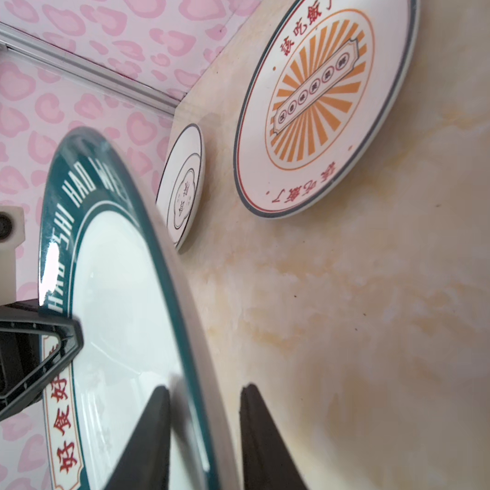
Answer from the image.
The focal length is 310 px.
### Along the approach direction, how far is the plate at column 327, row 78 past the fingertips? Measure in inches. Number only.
7

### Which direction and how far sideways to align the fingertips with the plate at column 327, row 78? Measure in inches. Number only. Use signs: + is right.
4

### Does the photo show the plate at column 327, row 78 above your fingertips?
yes

